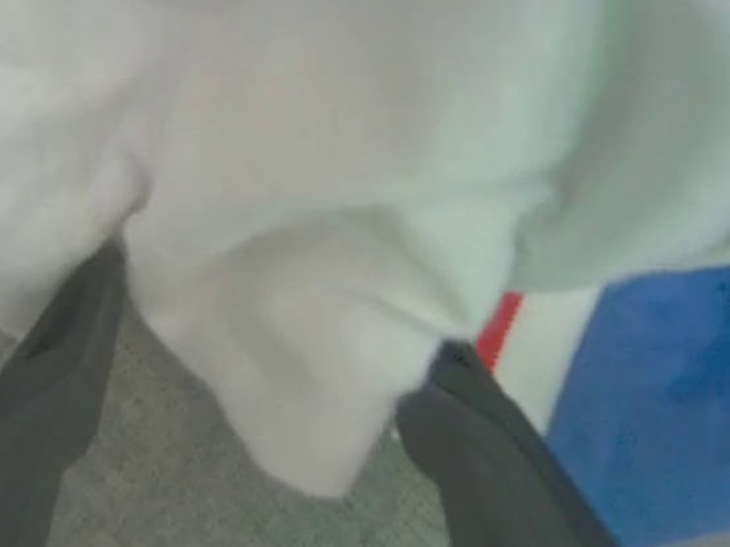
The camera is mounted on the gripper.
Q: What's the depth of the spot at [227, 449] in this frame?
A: 0.101 m
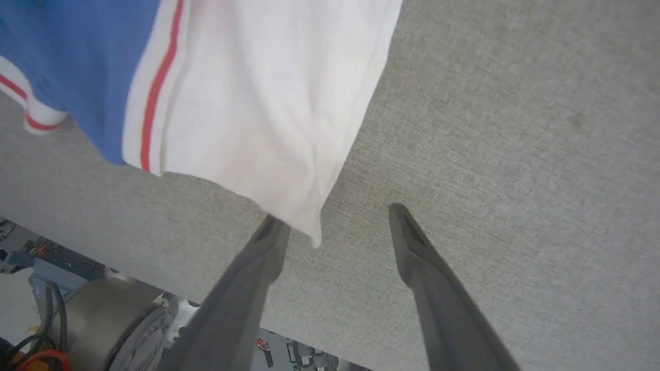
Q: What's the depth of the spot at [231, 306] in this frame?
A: 0.062 m
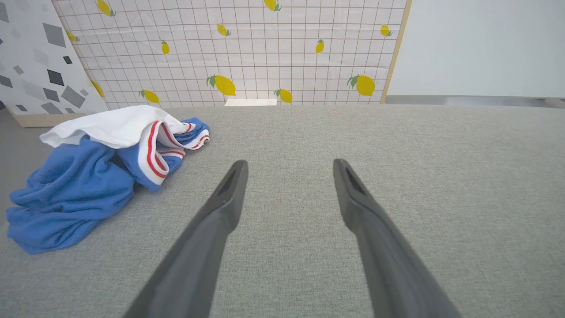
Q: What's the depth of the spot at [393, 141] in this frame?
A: 0.313 m
